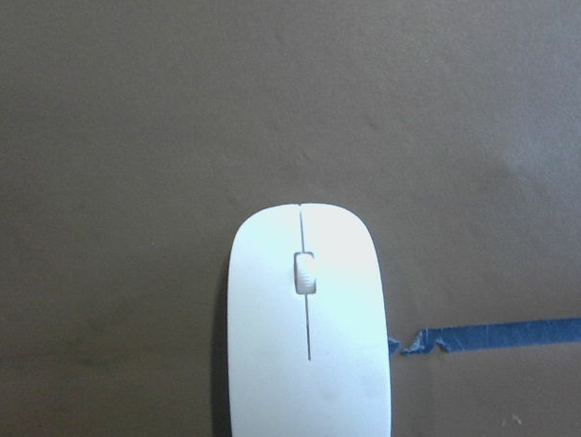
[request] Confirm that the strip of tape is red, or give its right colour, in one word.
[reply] Blue
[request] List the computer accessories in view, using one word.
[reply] Mouse
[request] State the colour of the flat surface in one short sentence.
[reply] The surface is greyish brown.
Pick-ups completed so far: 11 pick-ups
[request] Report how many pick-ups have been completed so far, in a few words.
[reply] 11 pick-ups
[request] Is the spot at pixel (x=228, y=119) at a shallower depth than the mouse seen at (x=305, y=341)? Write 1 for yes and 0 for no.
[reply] 0
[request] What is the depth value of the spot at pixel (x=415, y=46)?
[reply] Maybe 0.189 meters.
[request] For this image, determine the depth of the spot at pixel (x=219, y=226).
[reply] The depth is 0.180 meters.
